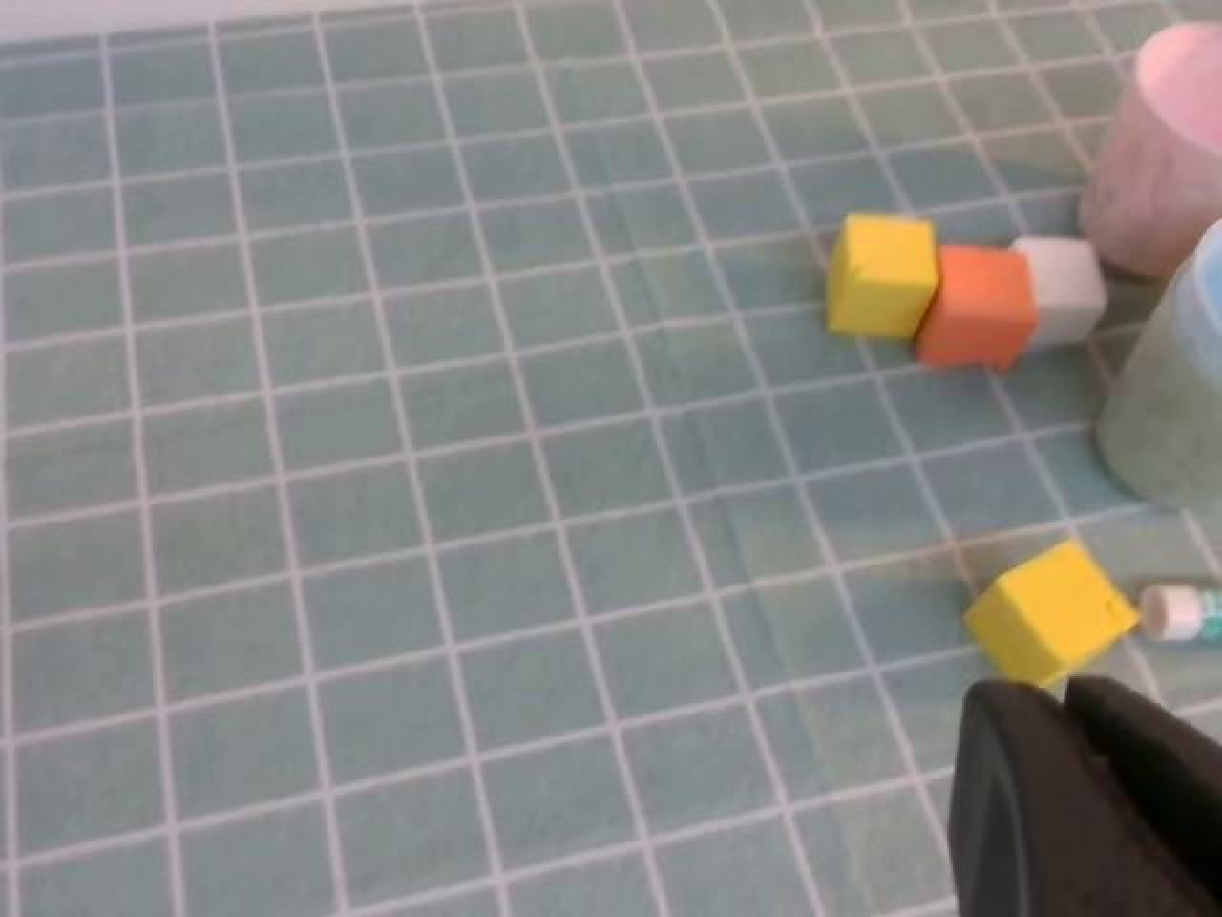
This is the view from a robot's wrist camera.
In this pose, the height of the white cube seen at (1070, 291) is 0.031 m.
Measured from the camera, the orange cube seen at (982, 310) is 0.452 m away.
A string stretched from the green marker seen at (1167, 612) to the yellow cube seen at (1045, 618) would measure 0.060 m.
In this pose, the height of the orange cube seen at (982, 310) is 0.039 m.
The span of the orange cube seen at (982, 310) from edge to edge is 0.040 m.
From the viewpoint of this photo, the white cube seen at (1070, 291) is 0.471 m away.
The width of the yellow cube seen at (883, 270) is 0.042 m.
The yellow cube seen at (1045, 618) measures 0.047 m across.
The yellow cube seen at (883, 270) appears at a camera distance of 0.458 m.
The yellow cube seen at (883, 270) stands 0.038 m high.
